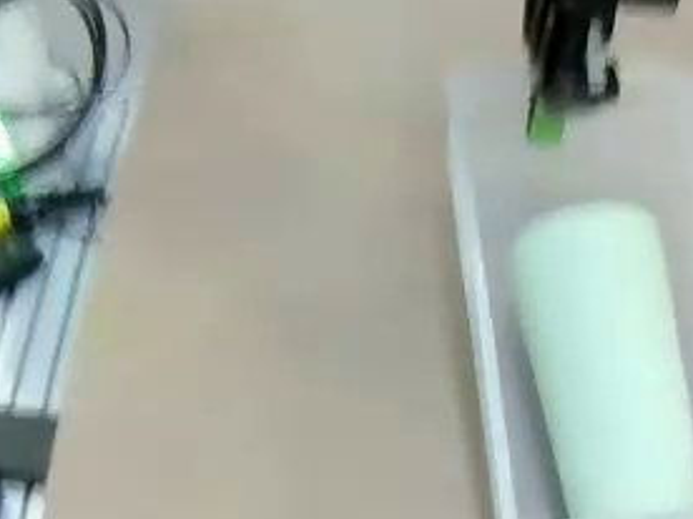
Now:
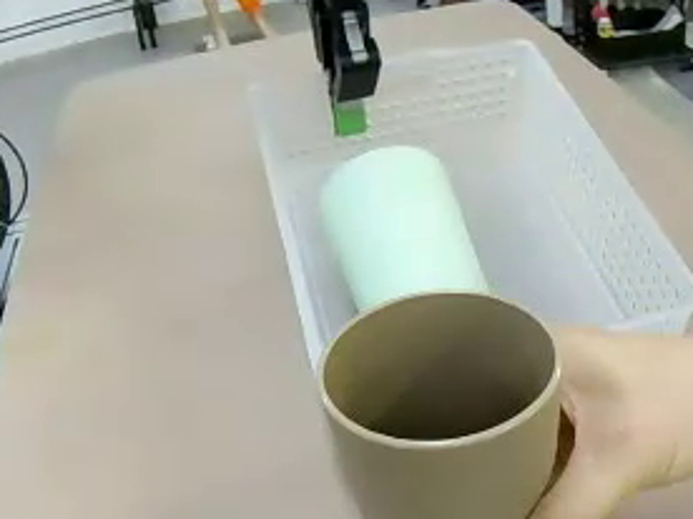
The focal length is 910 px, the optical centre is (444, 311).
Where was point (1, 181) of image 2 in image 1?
[98, 45]
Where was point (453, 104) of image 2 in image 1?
[664, 134]
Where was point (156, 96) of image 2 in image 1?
out of view
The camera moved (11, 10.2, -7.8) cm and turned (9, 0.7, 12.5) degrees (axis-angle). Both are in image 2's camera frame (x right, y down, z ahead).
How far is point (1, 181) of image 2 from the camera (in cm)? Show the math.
In image 1: (98, 45)
Lens distortion: too large to triangulate
Estimated depth ≈ 95.6 cm
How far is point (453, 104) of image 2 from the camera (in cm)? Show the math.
In image 1: (664, 134)
Lens distortion: too large to triangulate
Estimated depth ≈ 66.2 cm
